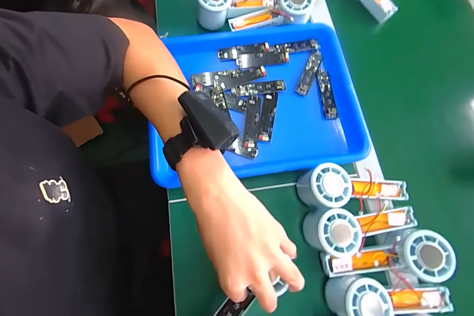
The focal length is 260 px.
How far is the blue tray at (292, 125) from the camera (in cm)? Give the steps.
Edge pixels: (148, 128), (358, 99)
Physical size ~ 36.2 cm
Size in pixels = sqrt((358 - 148)**2 + (128 - 99)**2) = 212 px
Depth = focal length * physical size / size in pixels = 260 * 36.2 / 212 = 44.4 cm
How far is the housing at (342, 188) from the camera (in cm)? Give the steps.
Edge pixels: (296, 192), (405, 182)
Physical size ~ 15.9 cm
Size in pixels = sqrt((405 - 296)**2 + (192 - 182)**2) = 109 px
Depth = focal length * physical size / size in pixels = 260 * 15.9 / 109 = 37.9 cm
